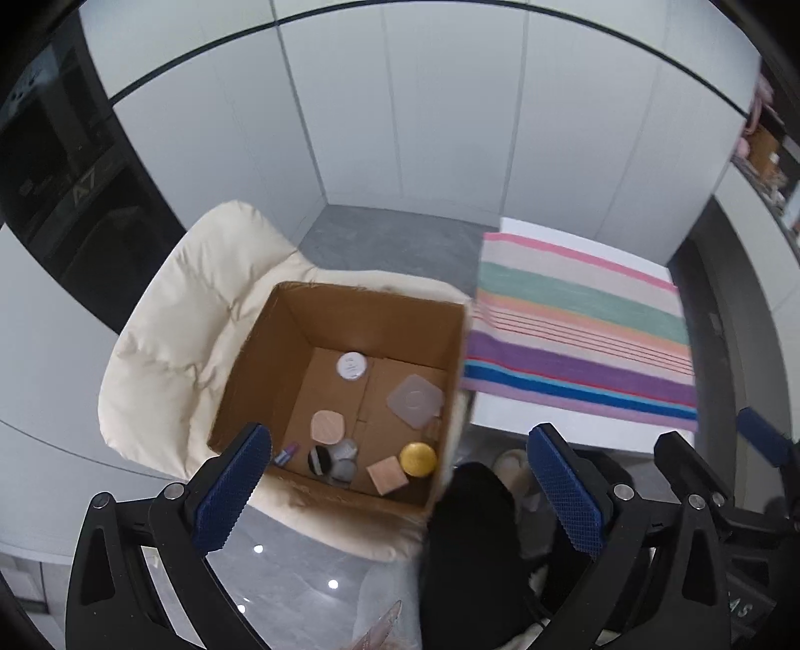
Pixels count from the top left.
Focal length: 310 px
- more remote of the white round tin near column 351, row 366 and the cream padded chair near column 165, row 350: white round tin
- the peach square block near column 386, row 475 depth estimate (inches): 18.2
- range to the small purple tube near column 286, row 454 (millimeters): 521
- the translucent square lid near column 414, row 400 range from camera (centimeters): 53.4
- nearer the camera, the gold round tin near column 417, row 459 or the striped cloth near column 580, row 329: gold round tin
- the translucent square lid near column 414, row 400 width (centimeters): 8.5
